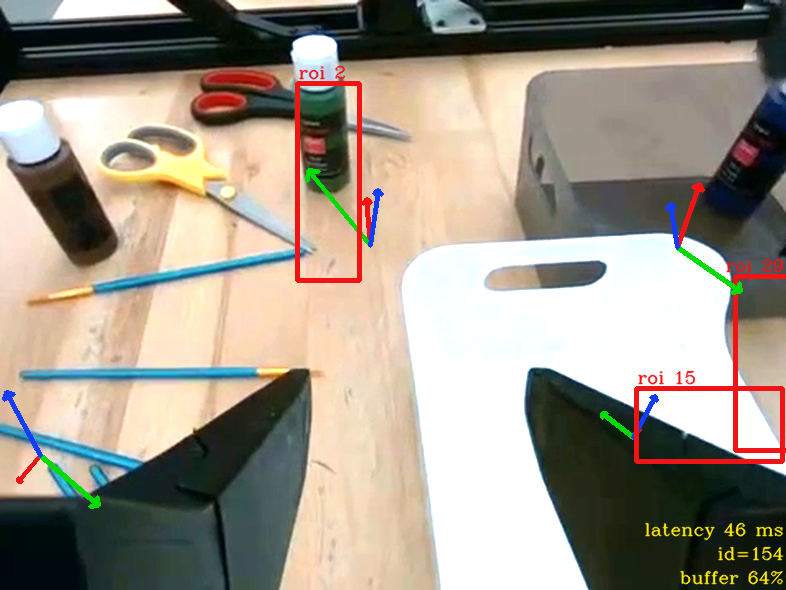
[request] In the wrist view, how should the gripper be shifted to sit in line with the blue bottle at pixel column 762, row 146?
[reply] Right 22.9 cm, up 2.9 cm
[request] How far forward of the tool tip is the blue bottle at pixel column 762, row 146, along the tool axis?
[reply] ~23.3 cm
